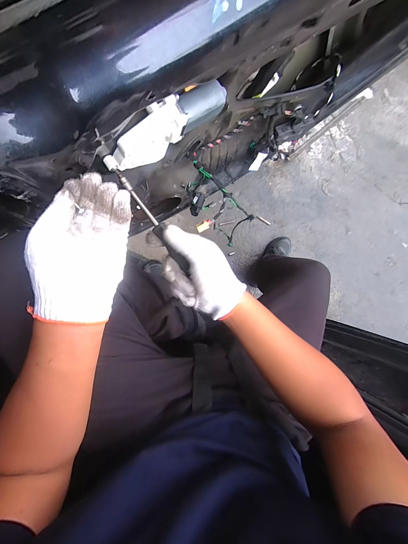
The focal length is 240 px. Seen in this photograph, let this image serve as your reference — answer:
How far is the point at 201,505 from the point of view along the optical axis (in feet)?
0.786

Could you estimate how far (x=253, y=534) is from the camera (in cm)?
21.2

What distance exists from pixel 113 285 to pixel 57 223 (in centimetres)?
8.5

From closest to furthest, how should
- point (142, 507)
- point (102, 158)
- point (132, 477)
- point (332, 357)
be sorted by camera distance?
1. point (142, 507)
2. point (132, 477)
3. point (102, 158)
4. point (332, 357)

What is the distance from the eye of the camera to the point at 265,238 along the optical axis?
3.862 ft

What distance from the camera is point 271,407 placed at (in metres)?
0.458

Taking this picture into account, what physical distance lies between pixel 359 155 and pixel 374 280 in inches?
24.51

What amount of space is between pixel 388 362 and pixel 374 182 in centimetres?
97.8

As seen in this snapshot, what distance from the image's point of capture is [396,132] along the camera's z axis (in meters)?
1.175

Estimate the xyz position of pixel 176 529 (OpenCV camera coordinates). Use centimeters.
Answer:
(-2.5, 23.2, 21.8)

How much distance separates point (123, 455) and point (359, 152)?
4.788 feet

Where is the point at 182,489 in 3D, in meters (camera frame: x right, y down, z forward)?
(-0.023, 0.231, 0.257)

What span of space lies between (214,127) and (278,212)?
80.2 cm

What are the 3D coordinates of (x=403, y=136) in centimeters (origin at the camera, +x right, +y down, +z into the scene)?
(96.3, -65.7, 117.3)

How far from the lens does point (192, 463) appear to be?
11.59 inches

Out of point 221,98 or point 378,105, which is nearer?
point 221,98

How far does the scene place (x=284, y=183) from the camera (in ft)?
3.834

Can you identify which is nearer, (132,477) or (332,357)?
(132,477)

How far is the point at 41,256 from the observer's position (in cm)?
22.4

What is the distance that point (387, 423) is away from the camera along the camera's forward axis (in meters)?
0.490

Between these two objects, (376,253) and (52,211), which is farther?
(376,253)

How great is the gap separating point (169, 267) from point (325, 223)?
1.100 m

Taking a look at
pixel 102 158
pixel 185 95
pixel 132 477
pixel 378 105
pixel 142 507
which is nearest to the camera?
pixel 142 507
